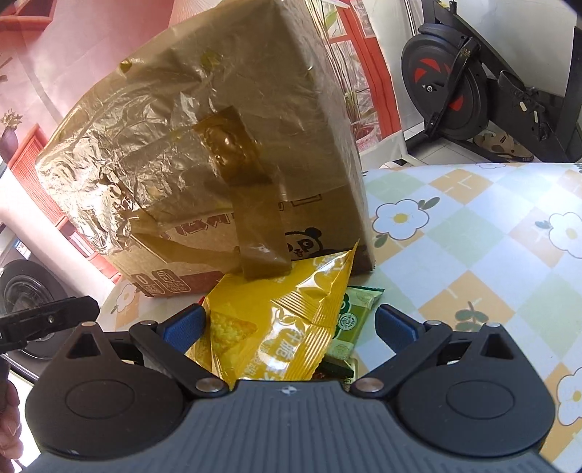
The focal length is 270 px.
Okay, how far behind the spot at pixel [315, 404] does the spot at pixel [62, 200] sit?
(A) 0.04 meters
(B) 0.16 meters
(C) 0.07 meters
(D) 0.02 meters
Answer:
B
If you stretched a string from the spot at pixel [62, 200] straight to the spot at pixel [280, 123], how long would it be?
(A) 0.24 meters
(B) 0.34 meters
Answer:
A
Where along the depth axis is the spot at pixel [118, 51], counting from the camera?
(A) 0.48 meters
(B) 0.34 meters
Answer:
A
Find the depth of the spot at pixel [419, 171].
(A) 0.10 meters
(B) 0.06 meters
(C) 0.17 meters
(D) 0.29 meters
Answer:
D
More than 0.063 meters between the camera and the spot at pixel [280, 123]?
(A) Yes
(B) No
Answer:
A
how far the spot at pixel [419, 171] from the spot at pixel [268, 44]
(A) 0.45 meters
(B) 0.25 meters
Answer:
B
camera to the spot at pixel [292, 112] distance pls
(A) 0.13 meters
(B) 0.25 meters
Answer:
A
What's the as-the-crow-flies distance from the spot at pixel [292, 112] to the spot at pixel [118, 51]?
(A) 0.32 meters
(B) 0.70 meters
(C) 0.15 meters
Answer:
B
